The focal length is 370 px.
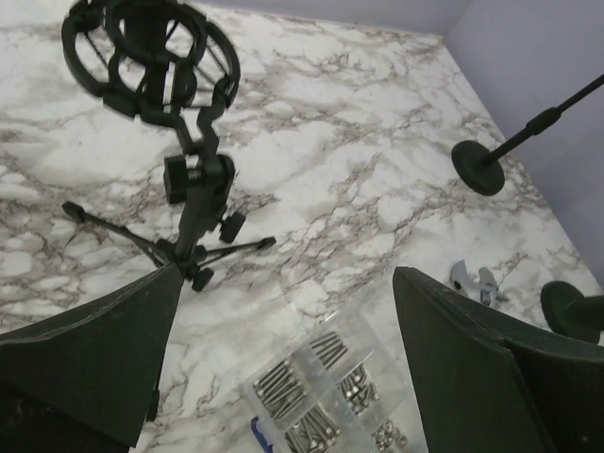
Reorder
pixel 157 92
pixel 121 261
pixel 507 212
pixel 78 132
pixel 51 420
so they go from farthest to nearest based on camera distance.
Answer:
pixel 507 212, pixel 78 132, pixel 121 261, pixel 157 92, pixel 51 420

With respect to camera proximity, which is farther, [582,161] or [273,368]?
[582,161]

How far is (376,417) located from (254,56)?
0.49 meters

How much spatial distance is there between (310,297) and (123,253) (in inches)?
7.51

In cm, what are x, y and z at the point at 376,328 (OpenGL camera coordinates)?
(8.1, -11.0, -41.7)

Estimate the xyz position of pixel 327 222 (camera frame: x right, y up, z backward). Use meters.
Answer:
(0.029, 0.011, -0.454)

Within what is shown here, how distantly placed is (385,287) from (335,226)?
95mm

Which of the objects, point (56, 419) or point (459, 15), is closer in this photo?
point (56, 419)

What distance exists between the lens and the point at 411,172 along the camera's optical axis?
566 mm

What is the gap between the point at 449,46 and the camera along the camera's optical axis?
84.5 centimetres

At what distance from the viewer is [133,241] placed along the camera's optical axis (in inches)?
12.29

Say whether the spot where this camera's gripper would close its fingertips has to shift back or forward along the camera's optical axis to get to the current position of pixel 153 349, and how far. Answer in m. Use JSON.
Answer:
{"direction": "back", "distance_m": 0.028}

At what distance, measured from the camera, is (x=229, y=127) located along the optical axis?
45.3cm

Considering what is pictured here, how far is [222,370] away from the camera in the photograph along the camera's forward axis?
1.079 ft

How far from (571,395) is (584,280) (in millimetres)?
746

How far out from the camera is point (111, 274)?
0.33m

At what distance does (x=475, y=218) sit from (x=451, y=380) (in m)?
0.55

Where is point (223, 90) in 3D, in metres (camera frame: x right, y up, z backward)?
(-0.047, 0.082, -0.214)

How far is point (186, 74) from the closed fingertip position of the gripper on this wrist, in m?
0.14

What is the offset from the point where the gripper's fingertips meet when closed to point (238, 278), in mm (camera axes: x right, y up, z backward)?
(-60, -29, -224)

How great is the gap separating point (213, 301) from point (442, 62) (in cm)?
70.7

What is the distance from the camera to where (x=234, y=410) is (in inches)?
12.55

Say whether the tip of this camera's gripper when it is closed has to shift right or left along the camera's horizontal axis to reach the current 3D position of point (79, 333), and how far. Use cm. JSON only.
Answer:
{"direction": "left", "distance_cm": 4.4}

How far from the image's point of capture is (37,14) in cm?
40.8

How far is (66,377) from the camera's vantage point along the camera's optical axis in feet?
0.25

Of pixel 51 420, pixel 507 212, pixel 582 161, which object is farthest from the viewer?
pixel 582 161

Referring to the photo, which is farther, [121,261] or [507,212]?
[507,212]
